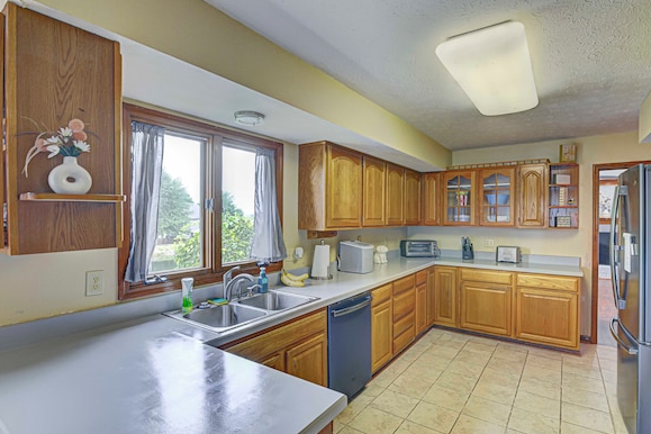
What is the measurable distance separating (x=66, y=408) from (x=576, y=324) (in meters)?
4.04

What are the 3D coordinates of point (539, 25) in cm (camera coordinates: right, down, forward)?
(101, -90, 162)

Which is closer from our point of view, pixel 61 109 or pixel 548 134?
pixel 61 109

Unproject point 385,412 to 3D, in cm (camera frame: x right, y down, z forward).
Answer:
(42, 139, 240)

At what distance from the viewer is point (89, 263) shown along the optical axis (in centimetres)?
170

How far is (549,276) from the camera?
3456mm

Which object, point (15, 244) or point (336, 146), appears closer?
point (15, 244)

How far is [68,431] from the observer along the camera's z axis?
891 mm

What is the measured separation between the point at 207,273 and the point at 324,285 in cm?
92

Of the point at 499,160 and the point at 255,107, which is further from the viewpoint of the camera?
the point at 499,160

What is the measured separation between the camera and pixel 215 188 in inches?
92.0

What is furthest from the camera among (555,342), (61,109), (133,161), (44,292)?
(555,342)

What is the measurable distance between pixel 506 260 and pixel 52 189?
13.9 ft

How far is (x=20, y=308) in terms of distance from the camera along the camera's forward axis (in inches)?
58.2

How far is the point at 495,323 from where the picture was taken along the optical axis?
12.3ft

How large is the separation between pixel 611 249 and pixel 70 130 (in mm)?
3146

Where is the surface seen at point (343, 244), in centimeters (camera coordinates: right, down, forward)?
(18, 27, 332)

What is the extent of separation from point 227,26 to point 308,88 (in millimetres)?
590

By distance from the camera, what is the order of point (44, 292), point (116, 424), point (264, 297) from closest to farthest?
point (116, 424) < point (44, 292) < point (264, 297)

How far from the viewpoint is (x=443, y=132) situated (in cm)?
357

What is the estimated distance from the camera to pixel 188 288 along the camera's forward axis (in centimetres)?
200

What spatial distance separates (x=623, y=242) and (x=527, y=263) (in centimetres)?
187

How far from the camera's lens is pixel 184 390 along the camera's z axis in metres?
1.11
